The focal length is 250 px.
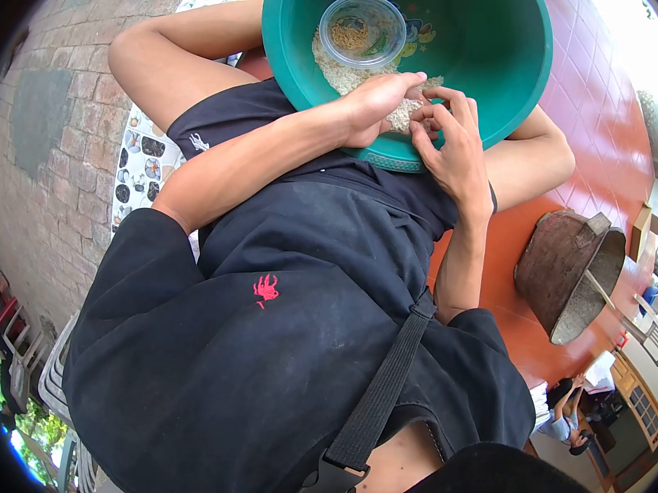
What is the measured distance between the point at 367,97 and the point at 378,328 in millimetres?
225

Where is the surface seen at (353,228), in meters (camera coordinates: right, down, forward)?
(0.025, -0.018, 0.253)

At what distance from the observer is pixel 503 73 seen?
23.8 centimetres

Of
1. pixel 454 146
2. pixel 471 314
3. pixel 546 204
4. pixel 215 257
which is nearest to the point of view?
pixel 454 146

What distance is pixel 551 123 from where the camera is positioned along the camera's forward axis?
0.937 feet

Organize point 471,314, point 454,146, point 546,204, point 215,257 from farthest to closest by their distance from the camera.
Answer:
point 546,204 > point 471,314 > point 215,257 > point 454,146

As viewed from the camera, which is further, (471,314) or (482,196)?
(471,314)

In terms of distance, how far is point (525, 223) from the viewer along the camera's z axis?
48.3 centimetres

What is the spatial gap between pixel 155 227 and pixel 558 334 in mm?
887

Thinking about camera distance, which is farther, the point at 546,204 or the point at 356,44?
the point at 546,204

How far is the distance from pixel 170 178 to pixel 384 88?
0.249m

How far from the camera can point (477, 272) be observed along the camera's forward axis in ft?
1.059

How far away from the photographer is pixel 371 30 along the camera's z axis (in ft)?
0.877

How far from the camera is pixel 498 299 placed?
599mm

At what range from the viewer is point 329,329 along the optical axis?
0.196 meters

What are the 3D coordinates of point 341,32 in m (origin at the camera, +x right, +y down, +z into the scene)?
(0.012, -0.311, 0.268)

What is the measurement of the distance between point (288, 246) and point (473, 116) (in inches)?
10.17

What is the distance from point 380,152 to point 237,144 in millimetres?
165

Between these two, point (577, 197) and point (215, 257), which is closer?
point (215, 257)

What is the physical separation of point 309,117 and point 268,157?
0.188 feet

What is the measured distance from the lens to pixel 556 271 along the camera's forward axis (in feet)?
1.284

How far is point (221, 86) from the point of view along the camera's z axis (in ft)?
0.839

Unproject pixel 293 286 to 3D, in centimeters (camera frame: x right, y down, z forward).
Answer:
(-3.1, 3.5, 21.5)
